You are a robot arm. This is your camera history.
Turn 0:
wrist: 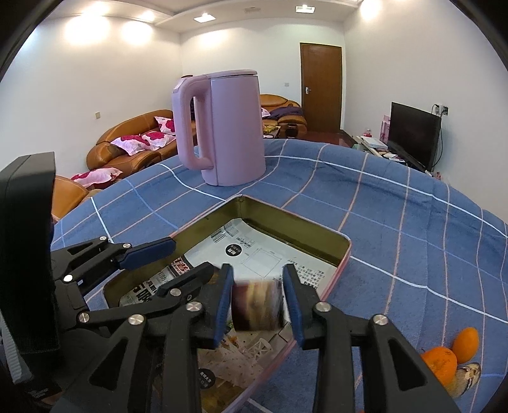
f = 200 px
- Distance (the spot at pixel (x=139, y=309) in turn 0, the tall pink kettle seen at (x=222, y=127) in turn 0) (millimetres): 296
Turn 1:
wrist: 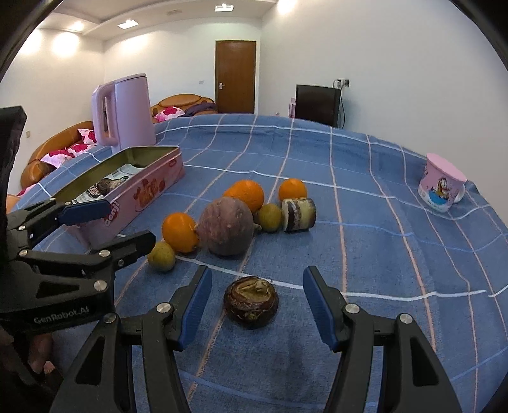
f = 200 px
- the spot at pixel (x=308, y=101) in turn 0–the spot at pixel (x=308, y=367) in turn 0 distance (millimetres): 4322
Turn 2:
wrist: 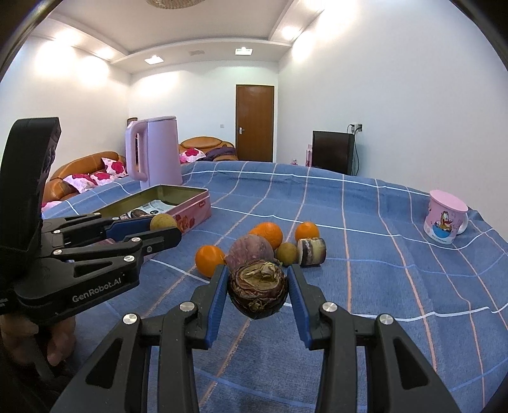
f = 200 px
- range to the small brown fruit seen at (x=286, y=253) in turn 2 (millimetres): 222
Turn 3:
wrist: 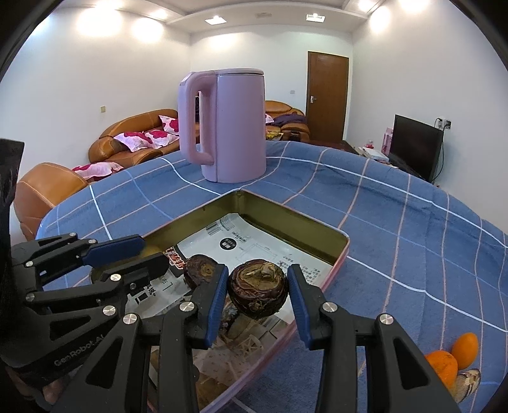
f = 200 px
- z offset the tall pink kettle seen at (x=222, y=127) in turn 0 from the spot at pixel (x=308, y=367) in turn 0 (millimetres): 180
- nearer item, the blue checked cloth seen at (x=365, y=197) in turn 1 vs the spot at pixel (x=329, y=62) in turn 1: blue checked cloth seen at (x=365, y=197) in turn 1
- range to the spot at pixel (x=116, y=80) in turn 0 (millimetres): 1774
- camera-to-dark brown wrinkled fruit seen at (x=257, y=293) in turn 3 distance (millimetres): 102
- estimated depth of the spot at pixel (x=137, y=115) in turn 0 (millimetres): 2413
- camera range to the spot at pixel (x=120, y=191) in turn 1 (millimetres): 184
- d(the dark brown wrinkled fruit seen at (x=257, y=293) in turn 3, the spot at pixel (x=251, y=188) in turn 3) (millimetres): 258
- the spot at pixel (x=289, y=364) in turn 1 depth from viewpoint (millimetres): 98
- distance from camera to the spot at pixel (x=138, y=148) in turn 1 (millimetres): 306
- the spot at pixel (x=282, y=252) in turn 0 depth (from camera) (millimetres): 222
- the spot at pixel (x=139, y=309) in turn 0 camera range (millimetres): 83
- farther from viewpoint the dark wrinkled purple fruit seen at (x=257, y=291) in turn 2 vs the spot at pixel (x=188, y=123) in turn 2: spot at pixel (x=188, y=123) in turn 2
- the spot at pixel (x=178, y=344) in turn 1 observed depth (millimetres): 58
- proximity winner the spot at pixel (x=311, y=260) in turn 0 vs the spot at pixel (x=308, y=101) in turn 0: spot at pixel (x=311, y=260) in turn 0
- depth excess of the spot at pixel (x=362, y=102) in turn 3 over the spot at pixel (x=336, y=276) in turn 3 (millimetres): 2416
